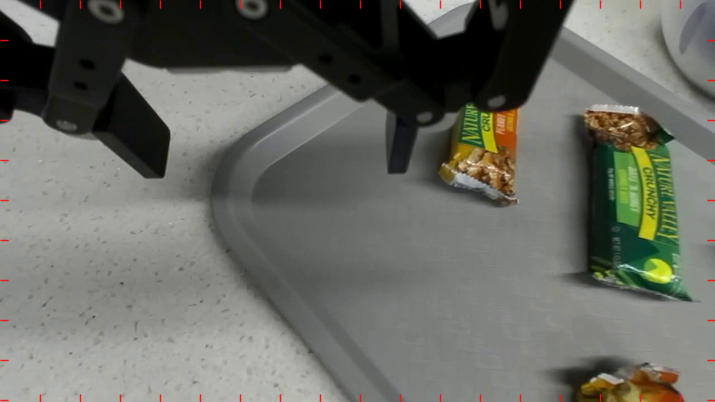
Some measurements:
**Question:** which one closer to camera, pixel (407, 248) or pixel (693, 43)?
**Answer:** Pixel (407, 248)

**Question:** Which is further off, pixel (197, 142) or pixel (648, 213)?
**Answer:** Pixel (197, 142)

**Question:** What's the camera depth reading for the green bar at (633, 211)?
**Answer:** 9.2 inches

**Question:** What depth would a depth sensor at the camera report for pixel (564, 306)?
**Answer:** 9.0 inches

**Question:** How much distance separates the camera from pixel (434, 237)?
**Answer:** 9.7 inches

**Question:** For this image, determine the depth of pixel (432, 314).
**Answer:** 8.8 inches

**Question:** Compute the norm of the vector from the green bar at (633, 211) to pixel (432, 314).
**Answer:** 5.2 inches

